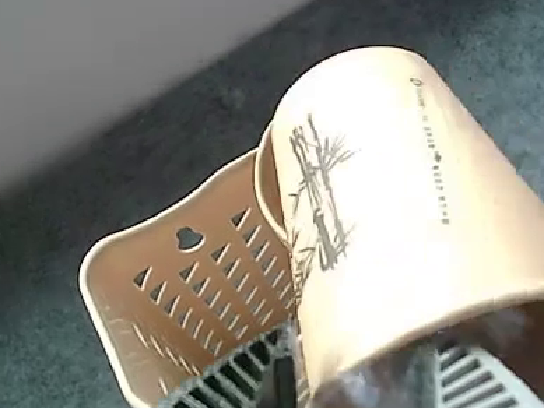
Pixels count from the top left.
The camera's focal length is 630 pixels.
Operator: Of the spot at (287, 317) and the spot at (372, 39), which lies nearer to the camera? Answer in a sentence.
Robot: For the spot at (287, 317) versus the spot at (372, 39), closer to the camera is the spot at (287, 317).
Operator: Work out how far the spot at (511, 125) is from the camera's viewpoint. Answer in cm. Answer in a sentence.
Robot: The distance between the camera and the spot at (511, 125) comes out to 40.5cm.
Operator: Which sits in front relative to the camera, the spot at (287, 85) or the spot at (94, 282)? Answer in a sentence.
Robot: Out of the spot at (287, 85) and the spot at (94, 282), closest to the camera is the spot at (94, 282).
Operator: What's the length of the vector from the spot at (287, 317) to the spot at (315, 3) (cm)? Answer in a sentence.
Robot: A string stretched from the spot at (287, 317) to the spot at (315, 3) would measure 26.6cm.
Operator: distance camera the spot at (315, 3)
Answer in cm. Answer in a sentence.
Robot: The range from the camera to the spot at (315, 3) is 50.1cm.
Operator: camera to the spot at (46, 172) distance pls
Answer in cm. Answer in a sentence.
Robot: The distance between the camera and the spot at (46, 172) comes out to 48.0cm.
